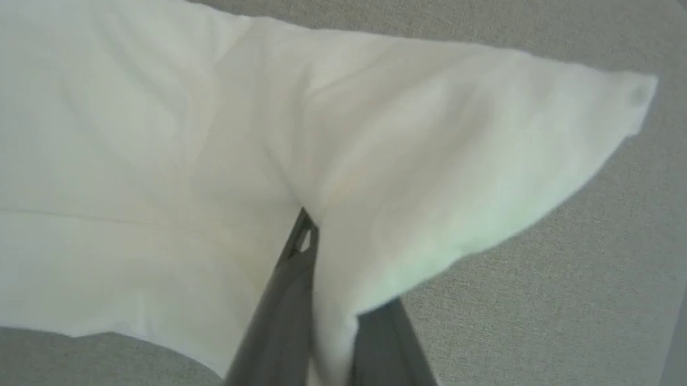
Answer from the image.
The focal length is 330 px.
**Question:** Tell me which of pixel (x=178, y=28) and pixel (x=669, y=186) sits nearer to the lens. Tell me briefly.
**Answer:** Looking at pixel (x=178, y=28) and pixel (x=669, y=186), the camera sits closer to pixel (x=178, y=28).

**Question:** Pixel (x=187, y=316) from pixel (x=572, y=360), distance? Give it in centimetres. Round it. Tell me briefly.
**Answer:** The direct distance between pixel (x=187, y=316) and pixel (x=572, y=360) works out to 27 centimetres.

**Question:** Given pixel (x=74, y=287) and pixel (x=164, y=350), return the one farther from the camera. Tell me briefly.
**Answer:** Between pixel (x=74, y=287) and pixel (x=164, y=350), the object deeper in the scene is pixel (x=164, y=350).

